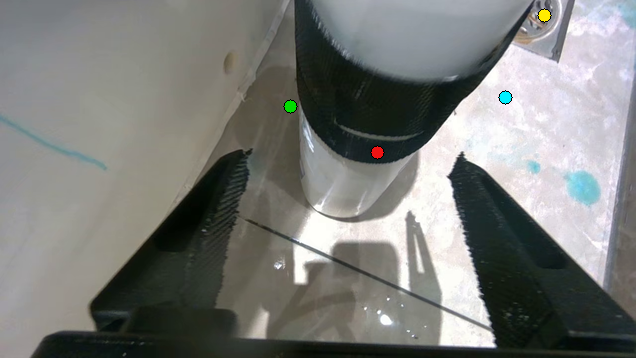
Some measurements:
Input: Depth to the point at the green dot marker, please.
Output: 0.277 m
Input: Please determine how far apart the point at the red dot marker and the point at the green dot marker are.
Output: 0.177 m
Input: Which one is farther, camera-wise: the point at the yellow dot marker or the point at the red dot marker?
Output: the point at the yellow dot marker
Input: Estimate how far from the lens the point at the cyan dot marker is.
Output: 0.286 m
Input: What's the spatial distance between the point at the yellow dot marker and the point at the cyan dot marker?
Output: 0.111 m
